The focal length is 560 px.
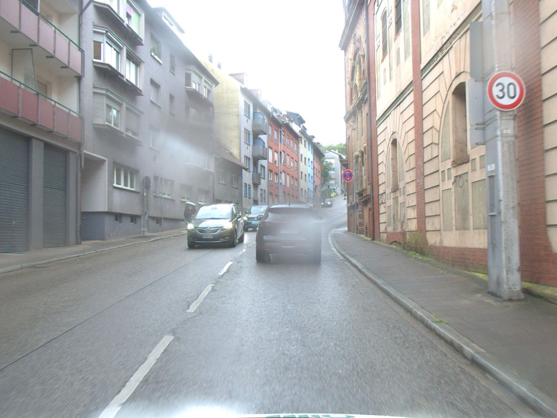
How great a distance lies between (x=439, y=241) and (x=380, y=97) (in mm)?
8928

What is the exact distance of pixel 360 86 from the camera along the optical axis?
28.1m

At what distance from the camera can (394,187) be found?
19.7m

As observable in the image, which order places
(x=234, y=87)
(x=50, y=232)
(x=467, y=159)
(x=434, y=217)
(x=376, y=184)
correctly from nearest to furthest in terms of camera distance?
(x=467, y=159)
(x=434, y=217)
(x=50, y=232)
(x=376, y=184)
(x=234, y=87)

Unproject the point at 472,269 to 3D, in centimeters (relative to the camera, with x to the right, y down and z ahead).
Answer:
(411, 123, 1190)

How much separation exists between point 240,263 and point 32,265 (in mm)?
5907

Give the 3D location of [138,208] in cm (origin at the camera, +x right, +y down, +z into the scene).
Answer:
(-787, -3, 3171)

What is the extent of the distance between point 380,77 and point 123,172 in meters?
15.1

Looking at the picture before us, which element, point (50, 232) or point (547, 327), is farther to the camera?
point (50, 232)

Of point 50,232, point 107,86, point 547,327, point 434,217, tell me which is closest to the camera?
point 547,327

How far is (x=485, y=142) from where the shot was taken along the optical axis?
9.22 m

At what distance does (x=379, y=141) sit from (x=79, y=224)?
42.7 ft

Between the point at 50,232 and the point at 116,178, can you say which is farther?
the point at 116,178

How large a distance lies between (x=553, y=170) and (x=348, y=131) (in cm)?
2272

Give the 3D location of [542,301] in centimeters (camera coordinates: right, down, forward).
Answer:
(385, 128, 819)

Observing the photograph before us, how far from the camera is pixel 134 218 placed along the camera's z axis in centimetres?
3191

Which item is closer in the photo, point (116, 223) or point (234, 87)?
point (116, 223)

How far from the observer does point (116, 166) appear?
29.3 metres

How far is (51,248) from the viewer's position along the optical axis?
21.7 m

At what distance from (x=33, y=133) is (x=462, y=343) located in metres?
17.8

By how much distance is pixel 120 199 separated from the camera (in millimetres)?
28962

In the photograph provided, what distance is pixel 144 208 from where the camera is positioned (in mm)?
32606

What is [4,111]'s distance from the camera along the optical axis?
17707 mm
